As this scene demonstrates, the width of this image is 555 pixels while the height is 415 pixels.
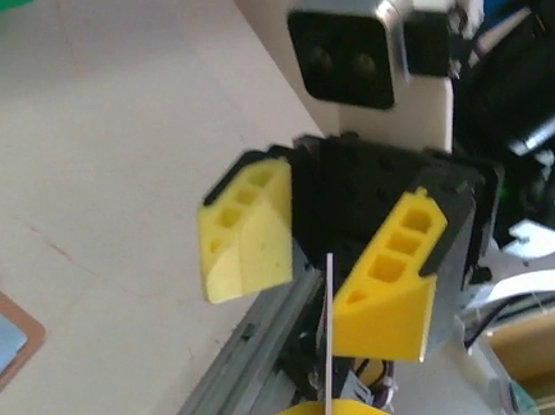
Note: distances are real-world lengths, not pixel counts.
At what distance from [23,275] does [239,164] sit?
14.3 centimetres

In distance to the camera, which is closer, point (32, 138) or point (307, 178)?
point (307, 178)

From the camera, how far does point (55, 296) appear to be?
0.284 meters

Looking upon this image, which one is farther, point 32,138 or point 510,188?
point 32,138

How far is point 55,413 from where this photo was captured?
254mm

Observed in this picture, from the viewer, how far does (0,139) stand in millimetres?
305

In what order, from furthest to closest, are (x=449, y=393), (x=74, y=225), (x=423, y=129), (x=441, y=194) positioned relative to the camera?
(x=449, y=393) → (x=74, y=225) → (x=423, y=129) → (x=441, y=194)

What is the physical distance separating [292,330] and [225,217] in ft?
0.816

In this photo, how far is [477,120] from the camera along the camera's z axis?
243 mm

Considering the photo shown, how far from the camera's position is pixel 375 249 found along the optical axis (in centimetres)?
16.7

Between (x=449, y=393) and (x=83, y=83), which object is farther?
(x=449, y=393)

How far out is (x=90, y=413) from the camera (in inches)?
10.51

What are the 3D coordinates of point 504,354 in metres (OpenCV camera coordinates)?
(0.471, 0.305, 0.990)

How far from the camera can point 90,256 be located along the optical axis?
313 millimetres

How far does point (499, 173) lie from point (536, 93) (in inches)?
2.21

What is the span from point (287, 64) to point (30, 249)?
51.3 centimetres

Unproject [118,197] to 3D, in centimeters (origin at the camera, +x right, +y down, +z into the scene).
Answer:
(-10.7, -0.6, 35.2)

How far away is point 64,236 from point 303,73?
183mm

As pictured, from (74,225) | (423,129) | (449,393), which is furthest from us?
(449,393)

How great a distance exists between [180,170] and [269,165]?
21.7 centimetres

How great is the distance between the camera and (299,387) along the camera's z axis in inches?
15.81

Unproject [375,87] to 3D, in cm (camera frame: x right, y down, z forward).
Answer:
(3.8, -4.6, 19.3)

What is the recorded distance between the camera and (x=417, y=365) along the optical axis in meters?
0.583
